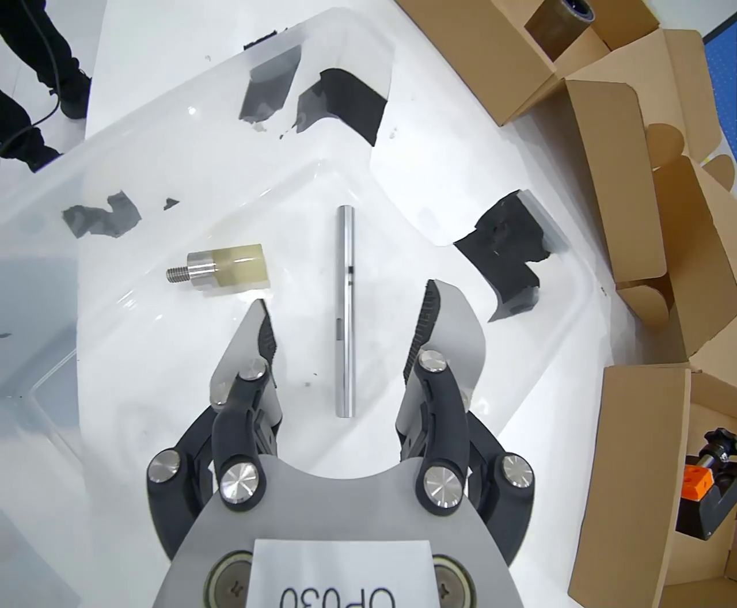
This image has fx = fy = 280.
Question: Quick one: point (x=139, y=529) or point (x=623, y=234), which is farther out from the camera?
Answer: point (x=623, y=234)

Question: How far from the camera would you say point (x=230, y=224) is in millimeters?
Answer: about 202mm

Question: Quick one: point (x=502, y=382) or point (x=110, y=405), which is farther out from the camera?
Answer: point (x=502, y=382)

